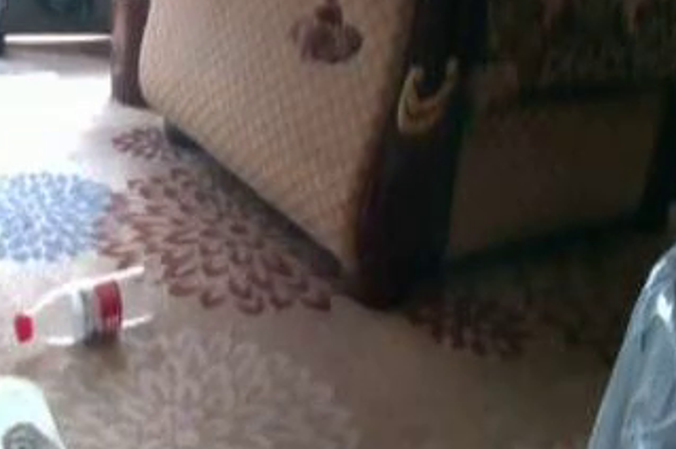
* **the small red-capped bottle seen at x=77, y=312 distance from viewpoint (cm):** 97.0
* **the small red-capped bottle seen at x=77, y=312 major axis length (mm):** 206
